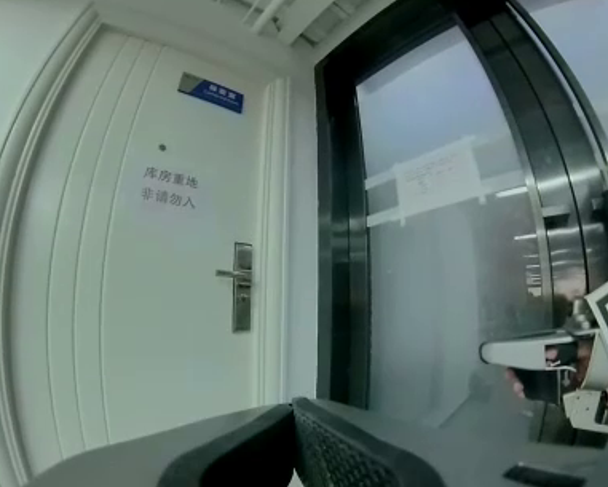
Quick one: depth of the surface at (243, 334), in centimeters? ~82.0 centimeters
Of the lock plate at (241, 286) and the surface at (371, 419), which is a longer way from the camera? the lock plate at (241, 286)
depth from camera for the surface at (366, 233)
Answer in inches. ~43.6 inches
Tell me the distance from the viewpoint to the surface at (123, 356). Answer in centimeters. ~54.7 centimeters
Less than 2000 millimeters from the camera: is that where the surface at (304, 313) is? yep
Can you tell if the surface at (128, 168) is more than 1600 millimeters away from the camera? nope
